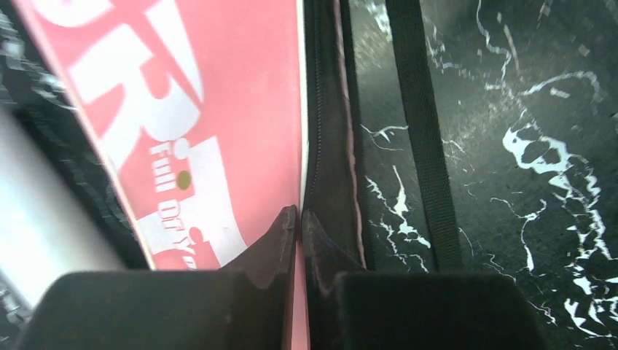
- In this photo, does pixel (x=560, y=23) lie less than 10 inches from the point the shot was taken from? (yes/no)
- yes
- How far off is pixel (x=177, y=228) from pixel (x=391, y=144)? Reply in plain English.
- The Euclidean distance from pixel (x=391, y=144) to pixel (x=177, y=228) measures 6.5 inches.
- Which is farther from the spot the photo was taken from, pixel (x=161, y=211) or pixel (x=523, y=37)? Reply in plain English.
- Between pixel (x=523, y=37) and pixel (x=161, y=211), the one that lies farther from the camera is pixel (x=161, y=211).
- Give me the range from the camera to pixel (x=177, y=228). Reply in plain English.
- From the look of it, pixel (x=177, y=228) is 9.2 inches from the camera.
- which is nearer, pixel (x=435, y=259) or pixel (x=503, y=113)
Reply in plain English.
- In the comparison between pixel (x=435, y=259) and pixel (x=503, y=113), the closer to the camera is pixel (x=503, y=113).
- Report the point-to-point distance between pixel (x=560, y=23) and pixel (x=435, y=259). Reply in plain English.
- Measured point to point, pixel (x=560, y=23) and pixel (x=435, y=259) are 6.3 inches apart.
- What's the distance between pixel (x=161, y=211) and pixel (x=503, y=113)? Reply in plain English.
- Measured point to point, pixel (x=161, y=211) and pixel (x=503, y=113) are 9.5 inches apart.
